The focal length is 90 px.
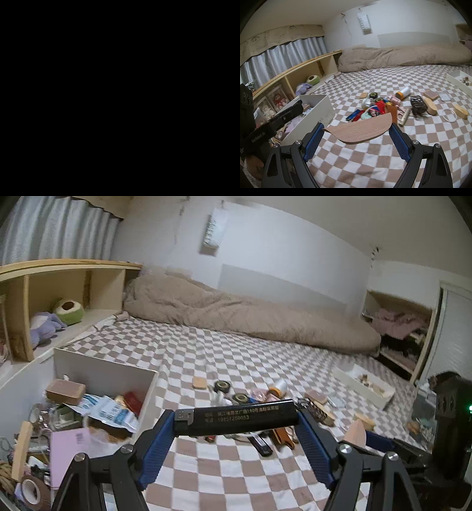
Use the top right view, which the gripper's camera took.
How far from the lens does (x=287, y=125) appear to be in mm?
329

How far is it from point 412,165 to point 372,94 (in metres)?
0.468

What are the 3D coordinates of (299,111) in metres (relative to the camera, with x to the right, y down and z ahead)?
(-0.095, 0.020, 0.125)

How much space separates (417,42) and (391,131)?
1.298 m

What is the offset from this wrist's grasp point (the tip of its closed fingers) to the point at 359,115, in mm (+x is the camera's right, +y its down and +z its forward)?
(12, 33, 257)

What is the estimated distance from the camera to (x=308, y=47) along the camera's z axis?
3.230 feet

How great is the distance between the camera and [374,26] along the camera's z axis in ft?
2.973

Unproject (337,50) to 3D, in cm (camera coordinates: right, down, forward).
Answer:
(-27.2, -69.8, 112.6)

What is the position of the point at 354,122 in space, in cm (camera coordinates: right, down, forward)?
(-0.3, 2.8, 10.5)

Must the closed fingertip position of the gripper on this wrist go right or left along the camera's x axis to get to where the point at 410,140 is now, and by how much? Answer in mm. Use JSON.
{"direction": "right", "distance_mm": 53}

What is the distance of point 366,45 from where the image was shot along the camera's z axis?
1.109 meters

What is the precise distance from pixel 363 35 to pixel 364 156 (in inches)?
53.54

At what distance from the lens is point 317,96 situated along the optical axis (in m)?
0.419

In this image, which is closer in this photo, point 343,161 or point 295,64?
point 343,161

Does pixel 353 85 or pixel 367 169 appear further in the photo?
pixel 353 85

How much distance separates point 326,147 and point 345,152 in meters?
0.077

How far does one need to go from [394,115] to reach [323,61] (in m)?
1.171

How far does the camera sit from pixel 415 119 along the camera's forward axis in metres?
0.270

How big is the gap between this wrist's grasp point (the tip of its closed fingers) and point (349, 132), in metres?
0.034

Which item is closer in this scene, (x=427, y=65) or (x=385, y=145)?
(x=385, y=145)

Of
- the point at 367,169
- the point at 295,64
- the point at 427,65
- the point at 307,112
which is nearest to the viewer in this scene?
the point at 367,169

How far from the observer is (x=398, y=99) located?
0.344 m

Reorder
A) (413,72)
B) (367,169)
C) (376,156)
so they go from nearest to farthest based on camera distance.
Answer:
(367,169) → (376,156) → (413,72)

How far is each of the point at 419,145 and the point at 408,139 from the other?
0.047 ft

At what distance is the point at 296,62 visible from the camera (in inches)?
33.96

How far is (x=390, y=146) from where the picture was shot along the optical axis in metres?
0.223

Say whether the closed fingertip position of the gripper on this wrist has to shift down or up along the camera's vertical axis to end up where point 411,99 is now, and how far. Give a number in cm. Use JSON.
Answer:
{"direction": "up", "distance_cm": 3.5}
